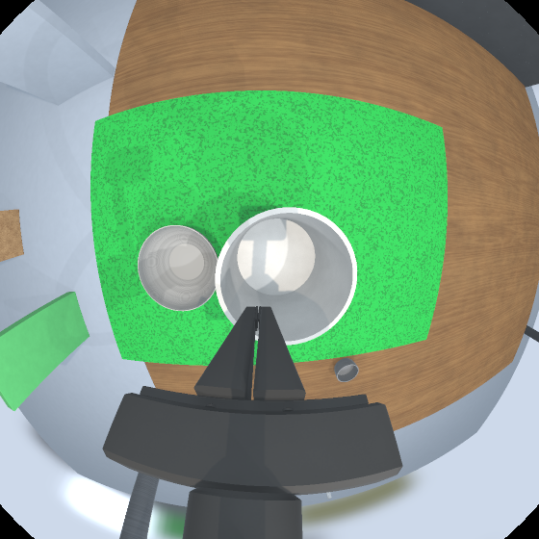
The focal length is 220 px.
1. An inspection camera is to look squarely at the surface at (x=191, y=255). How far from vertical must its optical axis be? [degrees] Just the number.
0
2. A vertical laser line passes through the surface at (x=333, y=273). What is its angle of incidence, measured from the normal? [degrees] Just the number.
86
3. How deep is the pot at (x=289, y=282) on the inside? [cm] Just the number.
10
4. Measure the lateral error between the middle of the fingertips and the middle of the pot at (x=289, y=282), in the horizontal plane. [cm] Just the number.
3
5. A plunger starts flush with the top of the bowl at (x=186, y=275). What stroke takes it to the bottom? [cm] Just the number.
4
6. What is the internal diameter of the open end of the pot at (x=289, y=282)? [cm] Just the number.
11
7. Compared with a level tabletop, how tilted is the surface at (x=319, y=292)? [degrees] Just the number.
86
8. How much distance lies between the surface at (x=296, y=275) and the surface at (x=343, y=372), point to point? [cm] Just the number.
19
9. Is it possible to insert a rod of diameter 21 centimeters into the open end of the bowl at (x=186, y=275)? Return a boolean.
False
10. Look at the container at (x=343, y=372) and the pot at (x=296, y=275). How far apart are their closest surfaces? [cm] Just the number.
14
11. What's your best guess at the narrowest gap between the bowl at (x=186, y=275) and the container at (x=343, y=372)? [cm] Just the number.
23
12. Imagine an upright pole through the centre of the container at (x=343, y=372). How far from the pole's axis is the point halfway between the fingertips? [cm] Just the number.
22
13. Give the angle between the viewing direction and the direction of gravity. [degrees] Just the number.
15
